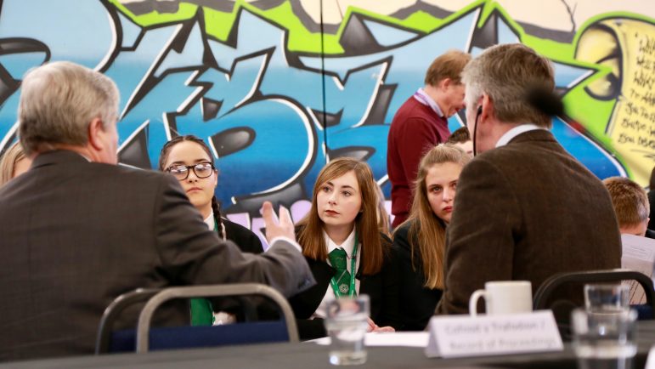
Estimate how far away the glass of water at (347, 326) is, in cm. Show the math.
Edges: (347, 297), (347, 365)
True size ≈ 9.1 cm
Apparent size = 365 - 297 = 68 px
Focal length ≈ 2430 px
Distance from the camera = focal length * true size / apparent size = 2430 * 9.1 / 68 = 325.2 cm
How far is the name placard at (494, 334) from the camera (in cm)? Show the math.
Edges: (428, 338), (559, 332)
True size ≈ 17.5 cm
Apparent size = sqrt((559 - 428)^2 + (338 - 332)^2) = 131 px
Distance from the camera = focal length * true size / apparent size = 2430 * 17.5 / 131 = 324.6 cm
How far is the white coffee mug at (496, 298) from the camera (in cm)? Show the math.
Edges: (469, 300), (532, 296)
True size ≈ 9.0 cm
Apparent size = sqrt((532 - 469)^2 + (300 - 296)^2) = 63 px
Distance from the camera = focal length * true size / apparent size = 2430 * 9.0 / 63 = 347.1 cm
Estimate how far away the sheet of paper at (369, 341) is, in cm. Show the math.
Edges: (305, 341), (428, 341)
True size ≈ 17.4 cm
Apparent size = 428 - 305 = 123 px
Distance from the camera = focal length * true size / apparent size = 2430 * 17.4 / 123 = 343.8 cm
